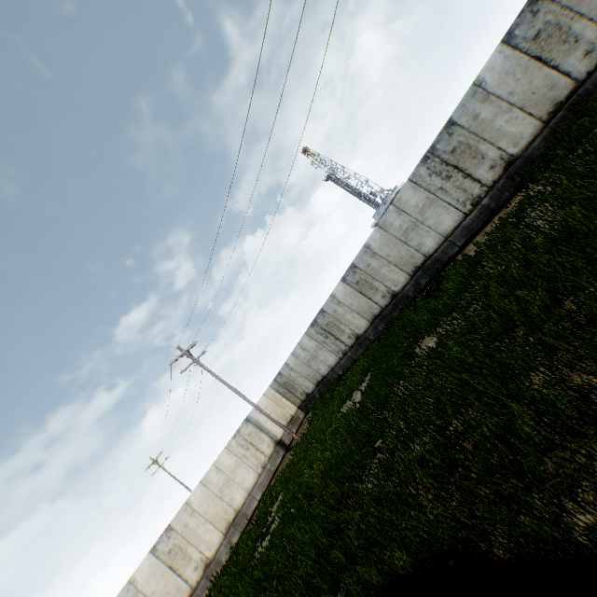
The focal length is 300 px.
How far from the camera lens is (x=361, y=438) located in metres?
9.15

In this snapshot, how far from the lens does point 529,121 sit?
10.5 m

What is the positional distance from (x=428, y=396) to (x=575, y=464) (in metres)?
3.93

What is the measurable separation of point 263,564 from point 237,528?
8390 millimetres

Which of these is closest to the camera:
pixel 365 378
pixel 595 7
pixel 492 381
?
pixel 492 381

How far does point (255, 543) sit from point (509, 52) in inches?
837

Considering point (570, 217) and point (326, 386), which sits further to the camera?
point (326, 386)

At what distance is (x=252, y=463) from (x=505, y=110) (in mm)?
22330

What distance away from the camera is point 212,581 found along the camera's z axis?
1502 centimetres

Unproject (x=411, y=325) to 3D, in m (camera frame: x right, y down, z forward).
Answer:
(4.39, 1.03, 11.57)

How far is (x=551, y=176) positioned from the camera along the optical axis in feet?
29.8

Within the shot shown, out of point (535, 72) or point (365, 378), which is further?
point (365, 378)

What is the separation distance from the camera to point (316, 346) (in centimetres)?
1986

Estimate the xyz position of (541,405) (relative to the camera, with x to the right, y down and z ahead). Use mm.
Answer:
(3024, 1329, 3715)

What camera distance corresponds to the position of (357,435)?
9.59 m

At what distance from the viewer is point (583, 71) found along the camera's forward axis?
9.41 metres

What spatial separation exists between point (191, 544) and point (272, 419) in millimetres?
7353

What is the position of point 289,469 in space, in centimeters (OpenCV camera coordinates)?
(-45, 878, 1531)

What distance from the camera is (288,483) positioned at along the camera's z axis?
534 inches

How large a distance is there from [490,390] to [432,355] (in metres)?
4.05

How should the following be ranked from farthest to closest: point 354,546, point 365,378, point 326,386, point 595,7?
1. point 326,386
2. point 365,378
3. point 595,7
4. point 354,546

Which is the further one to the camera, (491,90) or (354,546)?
(491,90)

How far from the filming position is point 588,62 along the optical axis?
9.30 metres
